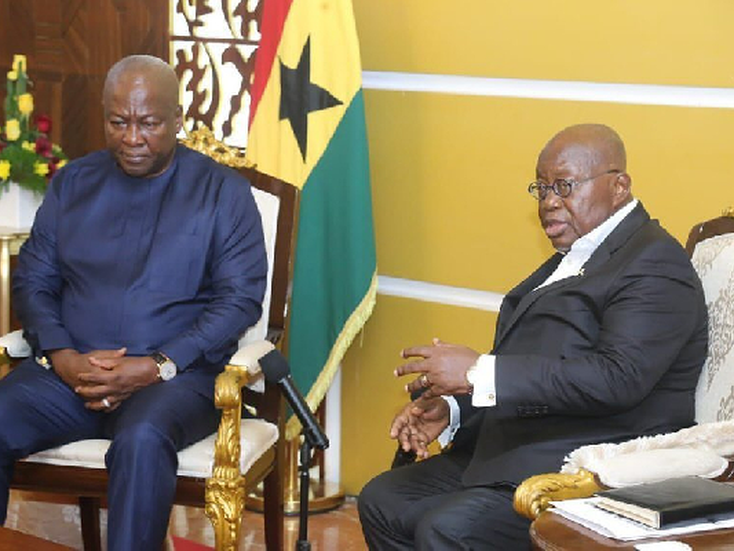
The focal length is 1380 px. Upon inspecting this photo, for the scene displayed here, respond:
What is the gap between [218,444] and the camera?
3.66 m

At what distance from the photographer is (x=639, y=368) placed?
306cm

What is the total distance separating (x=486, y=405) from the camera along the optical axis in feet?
10.3

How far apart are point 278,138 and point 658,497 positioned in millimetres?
2505

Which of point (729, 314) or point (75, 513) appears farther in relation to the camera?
point (75, 513)

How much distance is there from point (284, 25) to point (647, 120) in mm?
1319

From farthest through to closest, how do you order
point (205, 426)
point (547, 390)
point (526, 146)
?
1. point (526, 146)
2. point (205, 426)
3. point (547, 390)

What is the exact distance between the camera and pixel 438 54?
15.5 feet

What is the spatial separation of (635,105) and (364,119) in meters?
0.98

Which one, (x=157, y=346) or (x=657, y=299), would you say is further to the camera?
(x=157, y=346)

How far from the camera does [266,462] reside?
156 inches

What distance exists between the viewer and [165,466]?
142 inches

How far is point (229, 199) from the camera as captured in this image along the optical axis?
4.04 meters

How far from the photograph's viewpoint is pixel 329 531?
4796mm

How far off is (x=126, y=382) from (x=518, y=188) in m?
1.52

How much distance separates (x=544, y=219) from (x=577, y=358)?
0.41m

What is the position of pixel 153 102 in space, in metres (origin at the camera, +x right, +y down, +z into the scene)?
(-0.61, -0.49, 3.94)

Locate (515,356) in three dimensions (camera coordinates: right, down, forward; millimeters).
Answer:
(341, 184, 3168)

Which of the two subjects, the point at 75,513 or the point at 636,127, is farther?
the point at 75,513

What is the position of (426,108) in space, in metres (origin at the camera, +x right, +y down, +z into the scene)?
(0.20, -0.58, 4.78)

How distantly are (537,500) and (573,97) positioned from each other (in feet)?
6.37

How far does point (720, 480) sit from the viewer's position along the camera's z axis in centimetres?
298

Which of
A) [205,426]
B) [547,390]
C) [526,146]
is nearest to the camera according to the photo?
[547,390]
